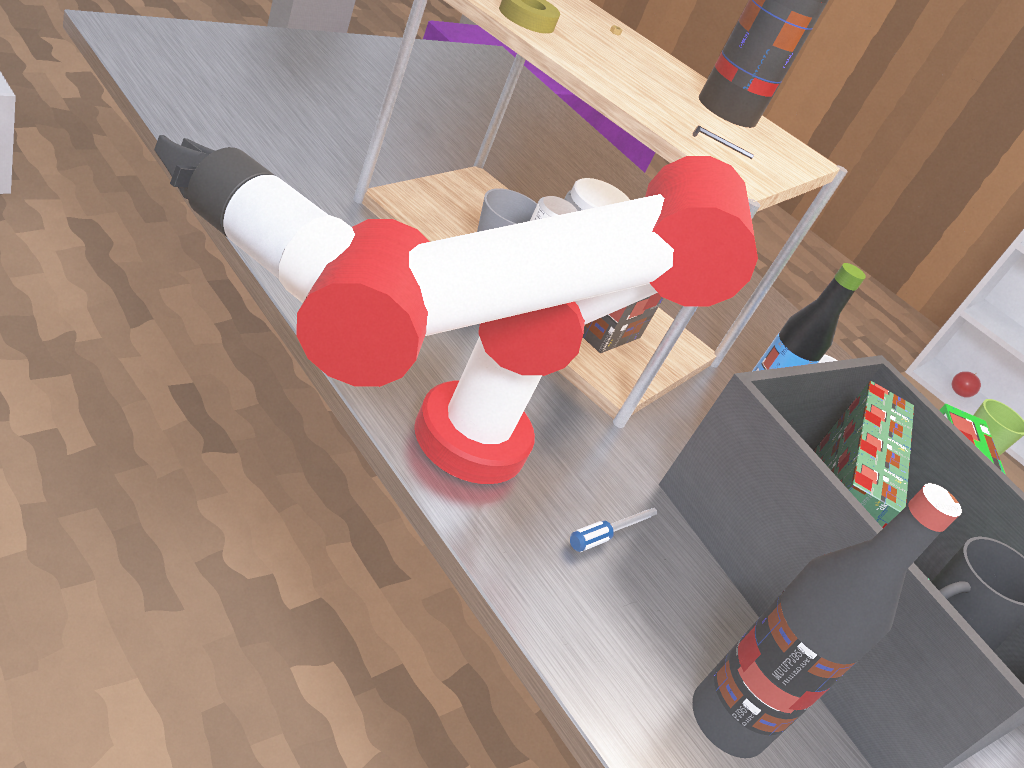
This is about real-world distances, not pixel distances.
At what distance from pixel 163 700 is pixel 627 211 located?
963 millimetres

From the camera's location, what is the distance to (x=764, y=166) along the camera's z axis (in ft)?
3.303

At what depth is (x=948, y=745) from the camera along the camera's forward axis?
796 millimetres

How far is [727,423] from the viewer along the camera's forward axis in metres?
0.960

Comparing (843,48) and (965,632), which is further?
(843,48)

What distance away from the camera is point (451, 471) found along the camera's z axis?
93.1 cm

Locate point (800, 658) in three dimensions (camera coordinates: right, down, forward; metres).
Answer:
(0.224, 0.213, 0.731)

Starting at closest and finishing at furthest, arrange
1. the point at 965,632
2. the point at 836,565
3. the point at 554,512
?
1. the point at 836,565
2. the point at 965,632
3. the point at 554,512

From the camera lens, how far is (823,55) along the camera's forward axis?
324.6 centimetres

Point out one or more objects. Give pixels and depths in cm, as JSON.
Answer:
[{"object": "bottle", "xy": [816, 631], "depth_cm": 71.4}, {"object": "screwdriver", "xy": [604, 531], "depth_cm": 92.9}]

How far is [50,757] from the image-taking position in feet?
3.878

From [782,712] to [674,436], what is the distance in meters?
0.414

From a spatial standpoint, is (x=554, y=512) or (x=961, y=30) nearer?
(x=554, y=512)

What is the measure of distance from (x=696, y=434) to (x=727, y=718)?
0.305 m

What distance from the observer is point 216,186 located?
760 mm

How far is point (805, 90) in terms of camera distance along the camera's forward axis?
3.318m

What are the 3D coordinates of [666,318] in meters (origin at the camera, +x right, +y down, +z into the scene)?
(0.213, -0.090, 1.294)

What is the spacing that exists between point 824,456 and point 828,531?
191mm
